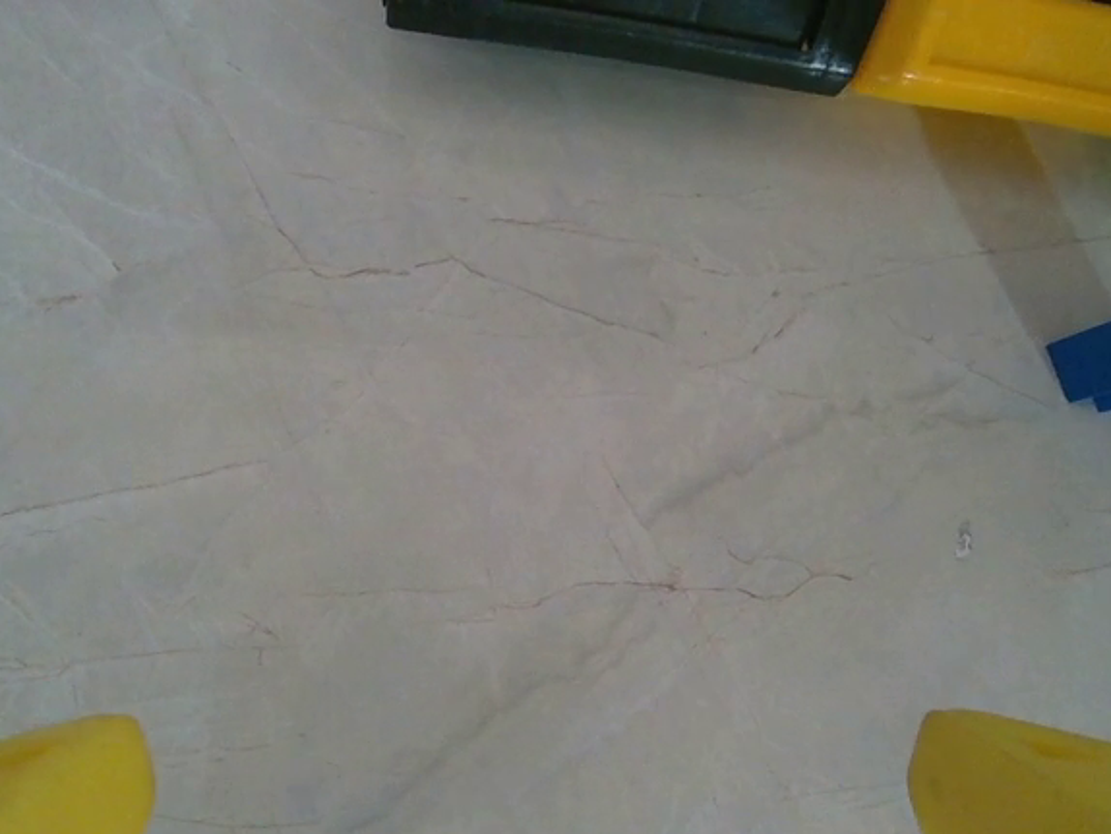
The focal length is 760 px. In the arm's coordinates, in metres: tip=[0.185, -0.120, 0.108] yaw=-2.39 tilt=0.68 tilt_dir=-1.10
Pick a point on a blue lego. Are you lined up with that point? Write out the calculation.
Blue lego: pixel (1106, 358)
Spot straight below the gripper: (443, 688)
Gap right in the picture ≈ 0.185 m
Gap up in the picture ≈ 0.086 m
Picture right, in the arm's axes = (cos(yaw), sin(yaw)) = (cos(-2.39), sin(-2.39)) = (-0.731, -0.683)
Picture up, in the arm's axes = (-sin(yaw), cos(yaw)) = (0.683, -0.731)
Move = gap right × picture right + gap up × picture up = 0.185 × (-0.731, -0.683) + 0.086 × (0.683, -0.731) = (-0.076, -0.189) m
Goal = tip + move = (0.185, -0.120) + (-0.076, -0.189) = (0.109, -0.309) m
Distance to move = √((-0.076)² + (-0.189)²) = 0.204 m
Lined up (within 0.02 m)? 0.204 ≥ 0.02, so no
